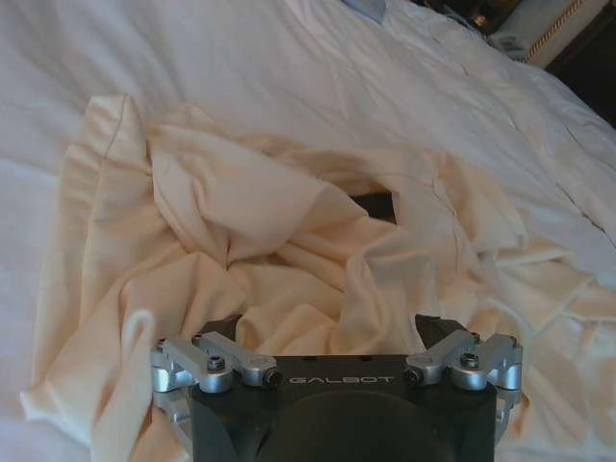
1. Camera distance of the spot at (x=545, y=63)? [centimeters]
207.6 centimeters
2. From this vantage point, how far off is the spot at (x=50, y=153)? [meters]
0.232 meters
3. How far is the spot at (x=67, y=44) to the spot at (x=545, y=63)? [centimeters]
245.8 centimeters
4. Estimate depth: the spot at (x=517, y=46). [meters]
2.091 meters
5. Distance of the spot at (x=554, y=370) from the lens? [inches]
14.0 inches
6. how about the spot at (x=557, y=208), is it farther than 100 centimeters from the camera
No
